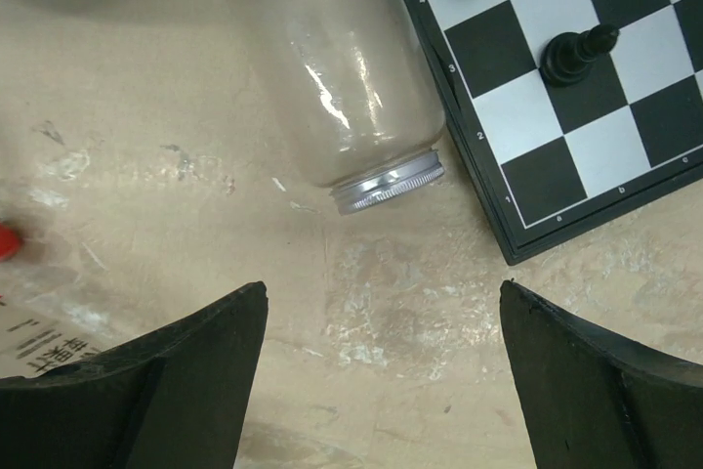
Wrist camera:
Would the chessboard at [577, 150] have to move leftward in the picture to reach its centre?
yes
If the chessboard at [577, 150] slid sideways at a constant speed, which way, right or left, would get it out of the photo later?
left
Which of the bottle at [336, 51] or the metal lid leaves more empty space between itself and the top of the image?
the metal lid
